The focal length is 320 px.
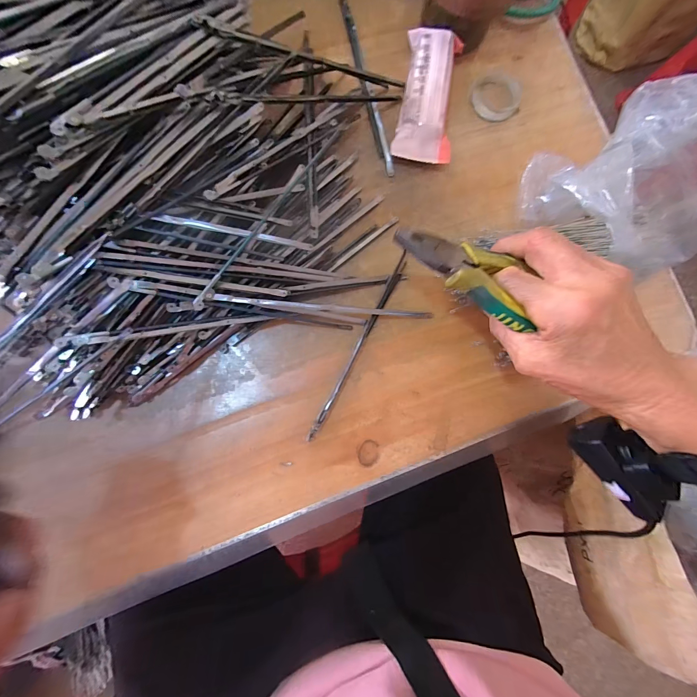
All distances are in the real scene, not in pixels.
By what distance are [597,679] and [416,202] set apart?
124.1 centimetres

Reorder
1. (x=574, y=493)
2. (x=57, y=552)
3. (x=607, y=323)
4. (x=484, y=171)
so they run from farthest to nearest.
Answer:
(x=574, y=493) → (x=484, y=171) → (x=57, y=552) → (x=607, y=323)

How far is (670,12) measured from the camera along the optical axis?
3.286ft

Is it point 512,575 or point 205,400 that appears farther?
point 512,575

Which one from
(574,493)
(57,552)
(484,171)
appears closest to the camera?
(57,552)

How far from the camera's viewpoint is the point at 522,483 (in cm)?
54.0

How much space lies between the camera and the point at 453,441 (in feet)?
0.876

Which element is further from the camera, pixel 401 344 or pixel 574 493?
pixel 574 493

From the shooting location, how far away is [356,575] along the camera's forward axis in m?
0.326

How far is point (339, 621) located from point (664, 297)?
1.448 feet

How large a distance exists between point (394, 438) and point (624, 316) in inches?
6.74

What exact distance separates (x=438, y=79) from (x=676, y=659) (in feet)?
1.926

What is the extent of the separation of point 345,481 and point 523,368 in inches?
6.27

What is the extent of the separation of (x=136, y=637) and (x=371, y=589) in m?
0.212

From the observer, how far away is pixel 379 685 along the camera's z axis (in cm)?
23.7

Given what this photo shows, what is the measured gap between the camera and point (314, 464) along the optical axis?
0.839 feet

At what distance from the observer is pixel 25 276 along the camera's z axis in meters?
0.179

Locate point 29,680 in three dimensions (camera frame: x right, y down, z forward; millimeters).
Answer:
(-650, 677, 648)

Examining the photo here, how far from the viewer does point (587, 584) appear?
0.365 m

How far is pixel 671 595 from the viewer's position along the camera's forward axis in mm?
316

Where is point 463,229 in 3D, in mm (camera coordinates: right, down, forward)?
(106, -109, 294)

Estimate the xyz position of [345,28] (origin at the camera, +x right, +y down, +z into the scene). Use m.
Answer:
(-0.003, -0.307, 0.306)

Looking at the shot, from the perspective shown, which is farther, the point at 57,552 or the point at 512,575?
the point at 512,575
